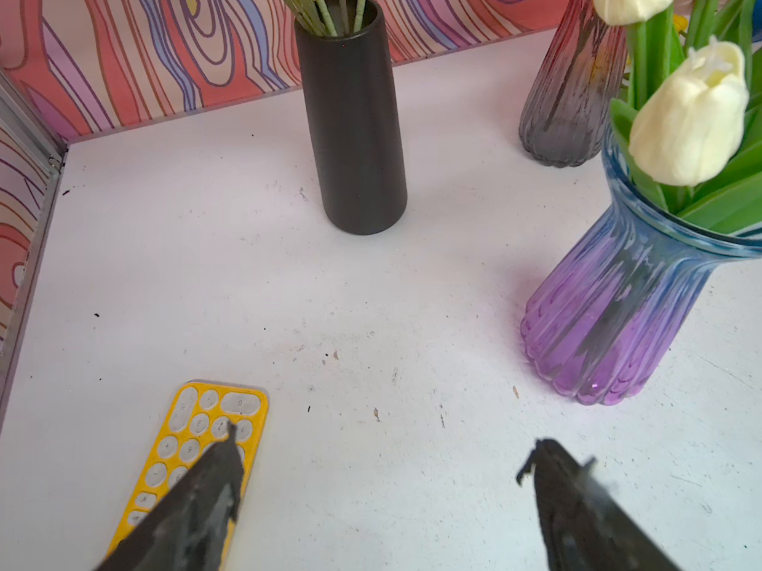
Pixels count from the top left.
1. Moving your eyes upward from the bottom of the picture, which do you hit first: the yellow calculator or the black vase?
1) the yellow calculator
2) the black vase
1
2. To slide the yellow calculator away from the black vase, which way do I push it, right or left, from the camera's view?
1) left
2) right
1
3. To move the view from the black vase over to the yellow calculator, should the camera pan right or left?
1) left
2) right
1
